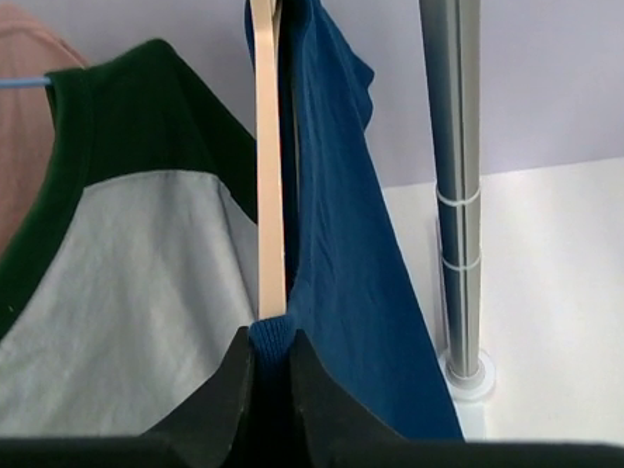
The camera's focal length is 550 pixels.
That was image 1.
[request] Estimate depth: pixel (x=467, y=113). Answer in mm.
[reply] That's 226 millimetres.
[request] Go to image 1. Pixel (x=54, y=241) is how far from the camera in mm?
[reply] Estimated at 286 millimetres.
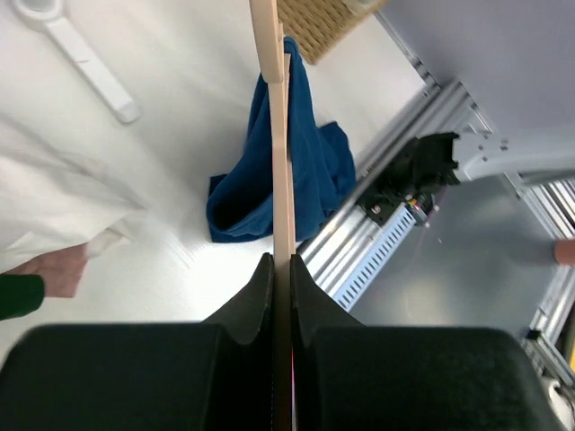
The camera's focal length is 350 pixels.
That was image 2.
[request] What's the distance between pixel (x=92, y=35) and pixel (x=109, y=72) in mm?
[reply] ~68 millimetres
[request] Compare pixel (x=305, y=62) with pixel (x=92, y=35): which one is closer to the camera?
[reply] Pixel (x=92, y=35) is nearer.
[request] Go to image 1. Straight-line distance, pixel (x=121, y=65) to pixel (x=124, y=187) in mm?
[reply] Roughly 76 millimetres.
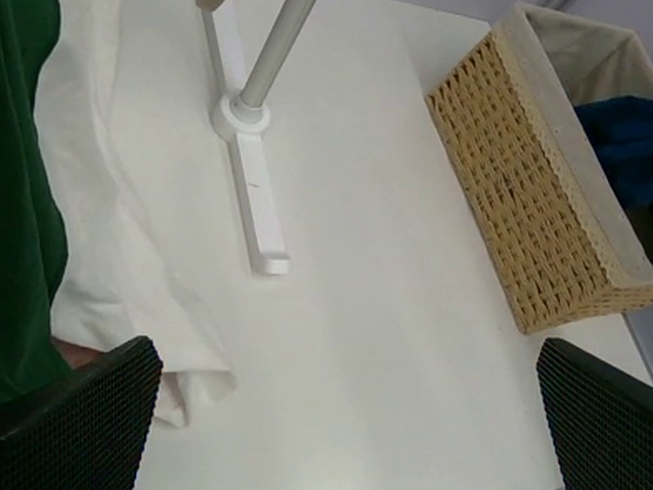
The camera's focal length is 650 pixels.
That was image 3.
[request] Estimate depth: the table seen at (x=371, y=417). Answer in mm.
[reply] Its depth is about 611 millimetres.
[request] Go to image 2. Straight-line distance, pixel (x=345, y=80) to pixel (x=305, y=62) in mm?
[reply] Roughly 85 millimetres.
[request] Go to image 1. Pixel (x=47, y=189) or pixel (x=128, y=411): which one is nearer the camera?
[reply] Going with pixel (x=47, y=189).
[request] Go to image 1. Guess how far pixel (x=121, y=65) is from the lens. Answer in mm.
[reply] Approximately 340 millimetres.
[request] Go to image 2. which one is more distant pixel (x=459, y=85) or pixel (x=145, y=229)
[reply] Pixel (x=459, y=85) is deeper.
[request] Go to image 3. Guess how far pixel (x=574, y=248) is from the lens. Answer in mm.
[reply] Estimated at 693 millimetres.
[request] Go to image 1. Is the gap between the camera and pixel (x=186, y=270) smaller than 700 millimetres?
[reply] yes
